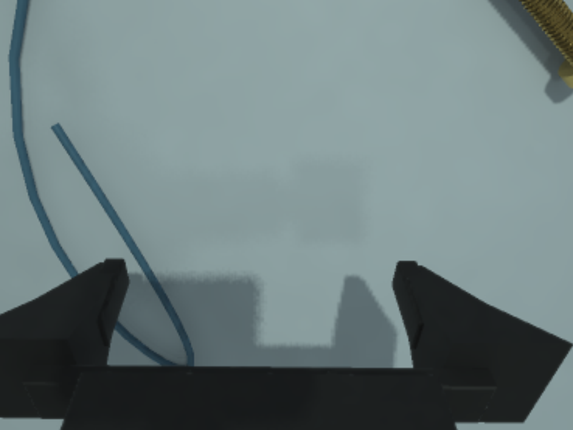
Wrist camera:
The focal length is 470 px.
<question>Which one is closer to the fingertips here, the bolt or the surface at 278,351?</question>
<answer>The surface at 278,351.</answer>
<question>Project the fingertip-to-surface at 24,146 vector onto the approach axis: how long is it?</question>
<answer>2 in.</answer>
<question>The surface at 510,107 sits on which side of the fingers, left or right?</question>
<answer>Right.</answer>
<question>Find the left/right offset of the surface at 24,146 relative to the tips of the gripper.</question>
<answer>4 in left.</answer>
